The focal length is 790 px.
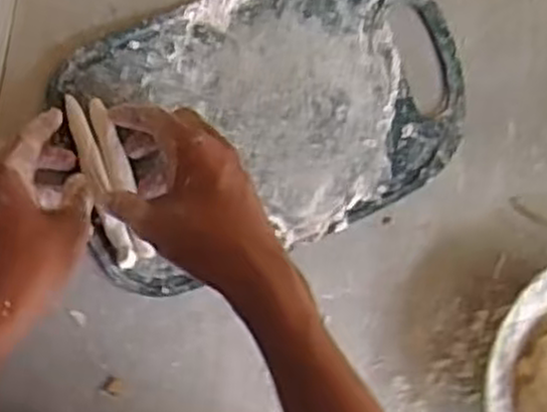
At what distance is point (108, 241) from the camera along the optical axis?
1.738ft

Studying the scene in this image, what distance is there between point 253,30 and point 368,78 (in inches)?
3.67

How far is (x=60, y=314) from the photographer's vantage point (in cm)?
52.8

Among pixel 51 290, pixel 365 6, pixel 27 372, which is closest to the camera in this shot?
pixel 51 290

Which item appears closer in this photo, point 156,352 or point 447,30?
point 156,352

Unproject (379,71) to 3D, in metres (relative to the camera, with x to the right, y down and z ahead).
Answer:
(0.077, -0.099, 0.592)

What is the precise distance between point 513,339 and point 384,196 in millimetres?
140

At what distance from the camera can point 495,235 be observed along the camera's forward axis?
63.9 cm

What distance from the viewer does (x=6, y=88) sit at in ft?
1.672

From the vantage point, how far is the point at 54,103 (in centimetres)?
51.5

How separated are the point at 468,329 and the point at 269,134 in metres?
0.218

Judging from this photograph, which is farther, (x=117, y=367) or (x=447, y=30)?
(x=447, y=30)

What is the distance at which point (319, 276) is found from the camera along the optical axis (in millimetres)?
588

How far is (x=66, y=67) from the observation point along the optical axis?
20.44 inches

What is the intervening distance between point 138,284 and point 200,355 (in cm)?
6.7

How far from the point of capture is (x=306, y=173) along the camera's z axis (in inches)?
22.64

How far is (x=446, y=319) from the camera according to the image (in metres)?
0.624

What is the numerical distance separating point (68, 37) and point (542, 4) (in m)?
0.365

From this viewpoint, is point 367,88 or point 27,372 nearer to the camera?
point 27,372

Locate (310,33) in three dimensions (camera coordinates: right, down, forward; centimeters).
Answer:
(2.6, -12.4, 57.4)

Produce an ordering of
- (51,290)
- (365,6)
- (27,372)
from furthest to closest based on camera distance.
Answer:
(365,6) > (27,372) > (51,290)

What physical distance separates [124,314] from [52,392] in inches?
2.79

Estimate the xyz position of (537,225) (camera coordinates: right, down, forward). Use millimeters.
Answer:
(203, 14, 645)
